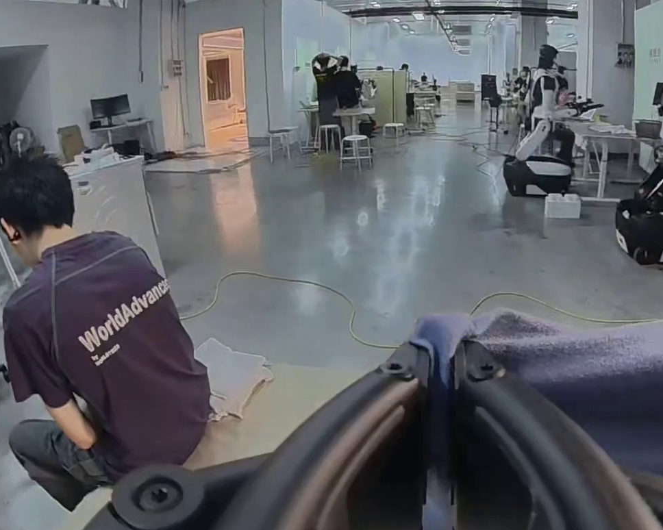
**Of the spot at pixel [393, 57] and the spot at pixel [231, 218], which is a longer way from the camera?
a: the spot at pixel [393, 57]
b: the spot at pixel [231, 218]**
a

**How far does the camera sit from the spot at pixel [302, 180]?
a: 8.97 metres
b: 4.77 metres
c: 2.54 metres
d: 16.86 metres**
b

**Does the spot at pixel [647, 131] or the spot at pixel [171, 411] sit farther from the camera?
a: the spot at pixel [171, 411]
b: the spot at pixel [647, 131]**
b

